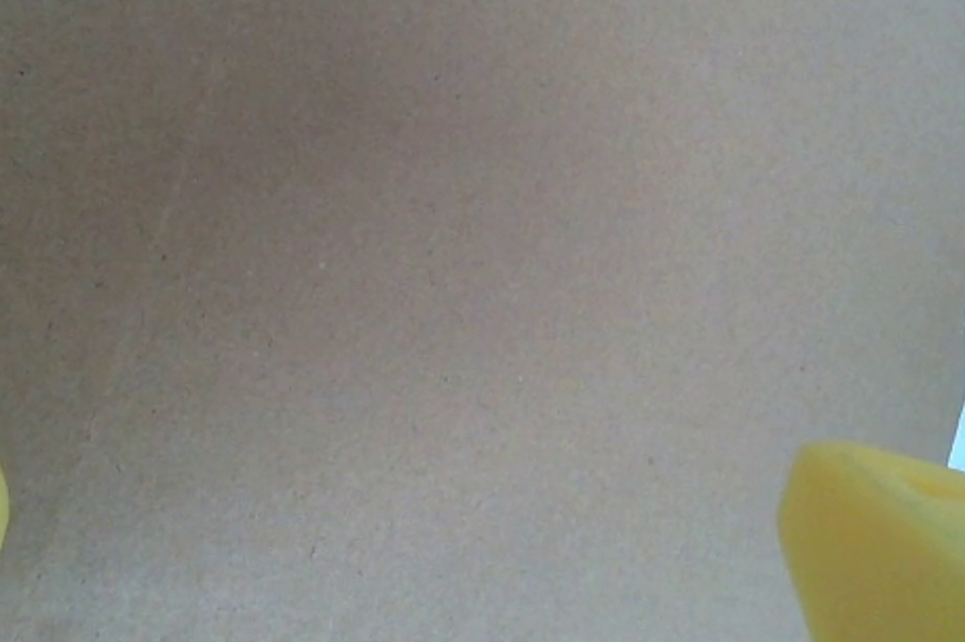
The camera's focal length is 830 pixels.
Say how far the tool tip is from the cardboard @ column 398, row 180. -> 5.2 centimetres
